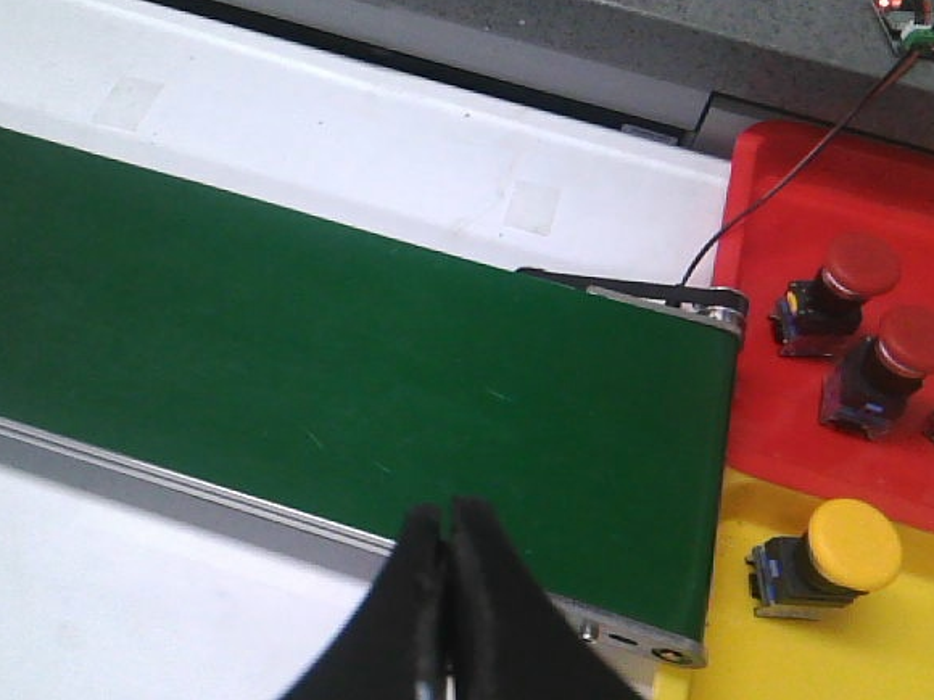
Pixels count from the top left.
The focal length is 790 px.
Q1. the yellow button at (x=854, y=543) how wide
Tell me briefly.
A1. 1.4 inches wide.

Q2. The red button at (x=860, y=263) and the yellow button at (x=854, y=543): which is further from the camera? Tell me briefly.
A2. Looks like the red button.

Q3. Would you say the red tray at (x=896, y=193) or the green conveyor belt at (x=324, y=367) is farther from the camera? Tell me briefly.
A3. It would be the red tray.

Q4. How far off is the green conveyor belt at (x=324, y=367) from the red button at (x=860, y=263)? Tell me briefly.
A4. Straight line: 10.6 inches.

